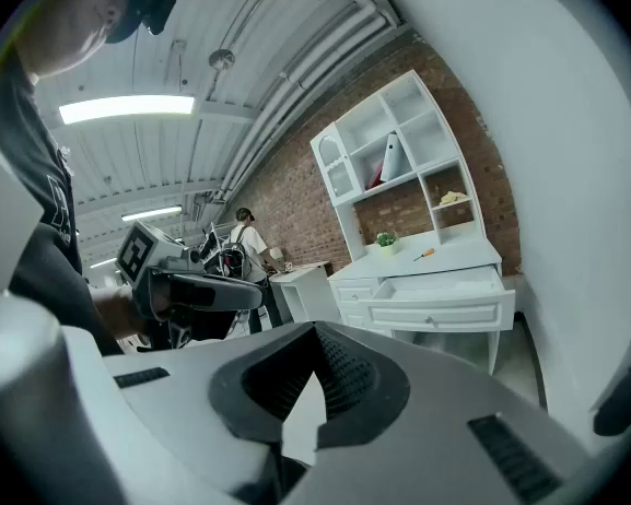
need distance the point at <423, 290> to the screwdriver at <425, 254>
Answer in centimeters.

23.6 centimetres

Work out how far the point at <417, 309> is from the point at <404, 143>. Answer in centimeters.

100.0 centimetres

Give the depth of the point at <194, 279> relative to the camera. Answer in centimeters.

14.7 centimetres

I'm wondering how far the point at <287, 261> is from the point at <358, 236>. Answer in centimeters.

146.6 centimetres

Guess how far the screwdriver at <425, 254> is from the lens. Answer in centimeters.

88.7 centimetres

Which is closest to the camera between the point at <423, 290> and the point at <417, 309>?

The point at <417, 309>

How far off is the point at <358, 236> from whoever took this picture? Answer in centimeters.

154.0 centimetres

